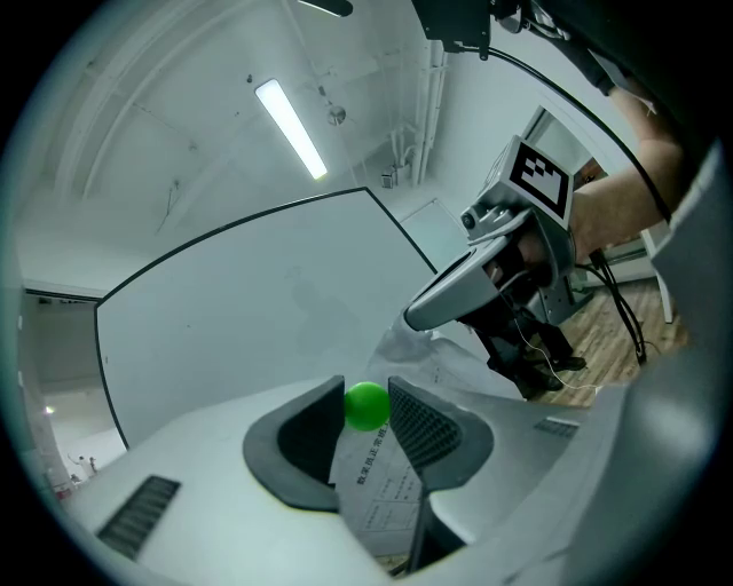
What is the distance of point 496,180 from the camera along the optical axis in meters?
0.096

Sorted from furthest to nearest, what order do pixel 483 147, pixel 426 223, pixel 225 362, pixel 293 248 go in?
pixel 426 223
pixel 483 147
pixel 293 248
pixel 225 362

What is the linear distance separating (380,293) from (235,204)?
9.347 ft

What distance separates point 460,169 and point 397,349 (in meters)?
3.472

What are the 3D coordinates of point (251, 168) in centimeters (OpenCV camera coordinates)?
(-154.0, -165.3, 178.4)

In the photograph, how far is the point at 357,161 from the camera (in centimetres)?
261.6

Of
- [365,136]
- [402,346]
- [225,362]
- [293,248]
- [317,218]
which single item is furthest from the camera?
[365,136]

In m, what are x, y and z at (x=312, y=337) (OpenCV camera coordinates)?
(-0.134, 0.114, 0.412)

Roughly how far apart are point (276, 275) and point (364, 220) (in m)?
0.377

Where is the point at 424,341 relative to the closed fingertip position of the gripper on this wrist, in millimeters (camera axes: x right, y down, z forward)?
(44, -8, 38)

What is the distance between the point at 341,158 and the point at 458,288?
10.494ft

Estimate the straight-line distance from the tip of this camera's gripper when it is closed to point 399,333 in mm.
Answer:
51

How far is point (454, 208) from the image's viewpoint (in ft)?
9.812

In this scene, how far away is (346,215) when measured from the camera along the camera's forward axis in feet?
2.000

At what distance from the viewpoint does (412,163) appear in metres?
2.676

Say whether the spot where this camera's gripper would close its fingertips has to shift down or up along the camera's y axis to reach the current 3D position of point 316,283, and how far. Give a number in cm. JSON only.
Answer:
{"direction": "up", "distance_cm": 7.6}

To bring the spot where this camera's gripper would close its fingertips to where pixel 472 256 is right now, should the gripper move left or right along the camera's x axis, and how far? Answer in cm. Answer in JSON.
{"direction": "right", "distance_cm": 8.1}

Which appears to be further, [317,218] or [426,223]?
[426,223]

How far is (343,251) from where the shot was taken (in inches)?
21.32

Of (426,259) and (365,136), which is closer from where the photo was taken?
(426,259)

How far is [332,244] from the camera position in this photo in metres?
0.541

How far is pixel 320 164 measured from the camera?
166.5cm

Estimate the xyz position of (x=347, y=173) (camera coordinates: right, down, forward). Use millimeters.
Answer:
(-333, -2145, 2774)

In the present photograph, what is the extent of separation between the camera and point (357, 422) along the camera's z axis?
0.097 metres

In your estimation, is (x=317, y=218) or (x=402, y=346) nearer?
(x=402, y=346)

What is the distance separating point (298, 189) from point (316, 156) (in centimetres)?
121.1

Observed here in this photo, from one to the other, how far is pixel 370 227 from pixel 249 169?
2404mm
